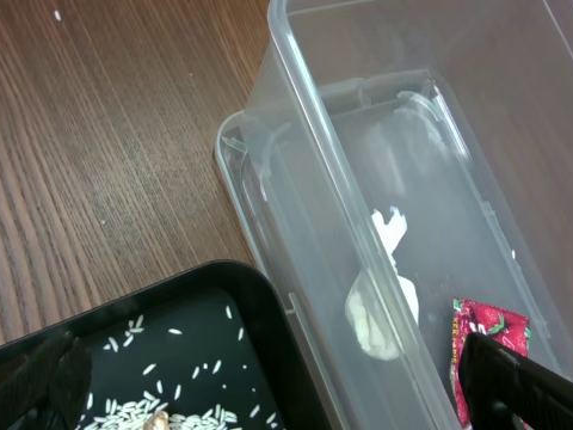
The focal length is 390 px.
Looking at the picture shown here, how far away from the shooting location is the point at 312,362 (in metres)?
0.215

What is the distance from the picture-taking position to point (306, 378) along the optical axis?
0.175m

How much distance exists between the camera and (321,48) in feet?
0.661

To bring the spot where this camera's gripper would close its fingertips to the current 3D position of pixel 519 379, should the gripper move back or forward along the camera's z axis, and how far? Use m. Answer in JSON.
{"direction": "back", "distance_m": 0.022}

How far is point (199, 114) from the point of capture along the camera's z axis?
23.4 cm

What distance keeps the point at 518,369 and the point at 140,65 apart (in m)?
0.235

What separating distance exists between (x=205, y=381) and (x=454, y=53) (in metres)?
0.262

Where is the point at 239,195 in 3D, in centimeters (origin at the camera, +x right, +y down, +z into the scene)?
(-2.8, -1.2, 22.9)

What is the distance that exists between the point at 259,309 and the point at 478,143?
20.2 centimetres

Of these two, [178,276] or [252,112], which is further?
[252,112]

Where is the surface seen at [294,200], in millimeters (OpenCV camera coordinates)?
(4, -8, 209)

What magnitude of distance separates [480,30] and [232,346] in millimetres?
244

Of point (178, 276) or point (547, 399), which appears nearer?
point (547, 399)

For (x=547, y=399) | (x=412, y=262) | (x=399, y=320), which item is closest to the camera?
(x=547, y=399)

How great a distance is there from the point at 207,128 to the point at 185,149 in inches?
0.78

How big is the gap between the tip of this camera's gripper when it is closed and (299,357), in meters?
0.084

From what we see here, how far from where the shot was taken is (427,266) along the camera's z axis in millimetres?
260

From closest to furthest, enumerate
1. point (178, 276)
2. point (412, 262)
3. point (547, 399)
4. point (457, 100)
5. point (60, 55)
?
point (547, 399)
point (178, 276)
point (60, 55)
point (412, 262)
point (457, 100)

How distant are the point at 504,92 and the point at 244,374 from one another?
0.234m

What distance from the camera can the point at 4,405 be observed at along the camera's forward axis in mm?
66

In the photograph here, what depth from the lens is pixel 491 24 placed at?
0.243 meters

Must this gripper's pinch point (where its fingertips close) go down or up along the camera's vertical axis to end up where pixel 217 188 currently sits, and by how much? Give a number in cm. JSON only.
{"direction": "up", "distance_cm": 5.0}

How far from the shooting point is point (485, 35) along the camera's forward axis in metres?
0.249

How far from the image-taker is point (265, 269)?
0.734ft

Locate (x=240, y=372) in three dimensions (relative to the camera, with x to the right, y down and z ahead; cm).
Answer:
(-2.4, 8.2, 20.2)

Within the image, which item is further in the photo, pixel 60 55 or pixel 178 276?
pixel 60 55

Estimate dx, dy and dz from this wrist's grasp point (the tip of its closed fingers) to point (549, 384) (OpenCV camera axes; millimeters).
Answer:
(50, -4, -27)
